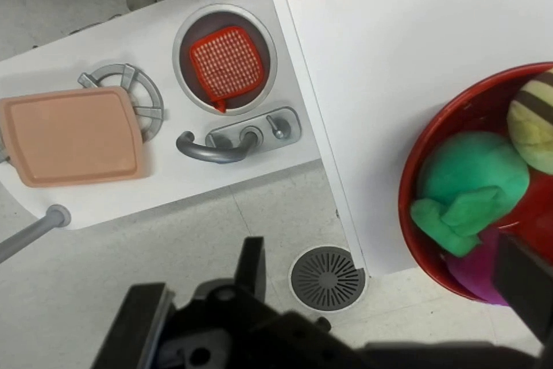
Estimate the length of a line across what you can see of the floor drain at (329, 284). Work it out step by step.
Real span ≈ 22.7 cm
Endpoints: (305, 251), (347, 307)
Apparent span = √((347 - 305)² + (307 - 251)²) = 70 px
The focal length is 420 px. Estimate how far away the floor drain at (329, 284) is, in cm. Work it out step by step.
Depth = focal length × real span / apparent span = 420 × 22.7 / 70 = 136.2 cm
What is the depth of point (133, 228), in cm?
125.6
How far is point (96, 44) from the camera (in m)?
0.645
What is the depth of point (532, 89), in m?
0.221
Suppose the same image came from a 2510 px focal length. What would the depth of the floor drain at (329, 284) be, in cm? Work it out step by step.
Depth = focal length × real span / apparent span = 2510 × 22.7 / 70 = 814.0 cm
